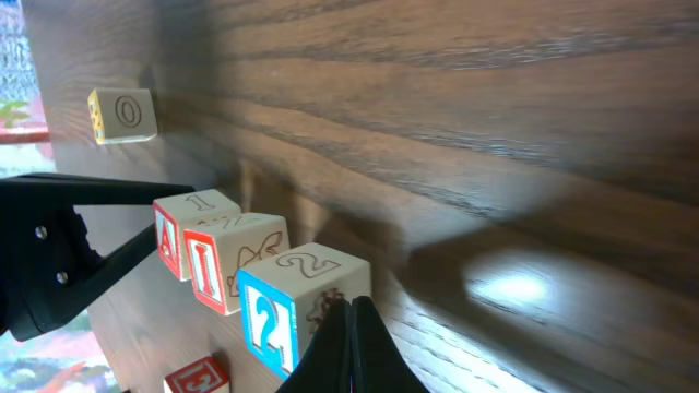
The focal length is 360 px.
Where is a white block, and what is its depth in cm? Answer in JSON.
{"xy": [122, 112], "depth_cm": 21.4}
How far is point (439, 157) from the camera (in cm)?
8.6
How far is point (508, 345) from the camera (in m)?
0.083
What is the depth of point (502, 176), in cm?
7.6
